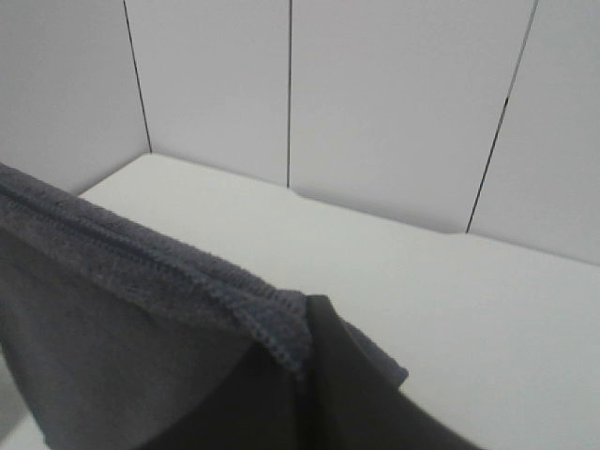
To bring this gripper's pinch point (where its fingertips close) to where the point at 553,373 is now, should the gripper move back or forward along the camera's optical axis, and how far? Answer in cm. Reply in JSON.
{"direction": "forward", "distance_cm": 56.0}

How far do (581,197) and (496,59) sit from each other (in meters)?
0.29

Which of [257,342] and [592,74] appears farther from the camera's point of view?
[592,74]

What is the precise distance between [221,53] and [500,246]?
66.4 centimetres

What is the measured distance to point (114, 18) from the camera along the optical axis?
97.2 centimetres

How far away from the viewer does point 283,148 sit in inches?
39.56

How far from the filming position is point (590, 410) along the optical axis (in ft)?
2.08

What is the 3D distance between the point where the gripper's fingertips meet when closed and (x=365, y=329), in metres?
0.64

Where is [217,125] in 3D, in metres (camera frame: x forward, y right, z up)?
(1.042, -0.183, 0.186)

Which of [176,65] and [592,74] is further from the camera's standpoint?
[176,65]

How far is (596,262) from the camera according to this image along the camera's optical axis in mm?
874

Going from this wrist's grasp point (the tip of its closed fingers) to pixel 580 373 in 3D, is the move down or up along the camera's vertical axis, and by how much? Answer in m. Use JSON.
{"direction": "down", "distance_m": 0.205}

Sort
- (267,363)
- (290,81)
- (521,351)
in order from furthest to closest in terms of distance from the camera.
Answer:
1. (290,81)
2. (521,351)
3. (267,363)

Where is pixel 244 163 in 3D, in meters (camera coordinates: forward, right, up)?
(1.070, -0.128, 0.104)

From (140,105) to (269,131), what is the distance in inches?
13.26

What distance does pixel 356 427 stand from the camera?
2.55 inches

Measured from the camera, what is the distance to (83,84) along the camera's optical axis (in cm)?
94.3

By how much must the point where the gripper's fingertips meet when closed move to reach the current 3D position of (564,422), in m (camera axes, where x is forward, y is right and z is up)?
(0.499, 0.346, -0.249)

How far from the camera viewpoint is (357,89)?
2.852ft

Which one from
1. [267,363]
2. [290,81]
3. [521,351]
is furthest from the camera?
[290,81]

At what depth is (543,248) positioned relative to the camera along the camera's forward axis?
0.90 metres

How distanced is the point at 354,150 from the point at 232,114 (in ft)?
0.92

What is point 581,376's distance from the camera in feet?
2.22

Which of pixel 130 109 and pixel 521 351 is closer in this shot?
pixel 521 351

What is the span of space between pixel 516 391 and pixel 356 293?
26.6 centimetres

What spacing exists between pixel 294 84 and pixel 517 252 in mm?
531

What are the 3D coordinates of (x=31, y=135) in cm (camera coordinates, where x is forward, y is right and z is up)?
(86.4, -49.0, 13.4)
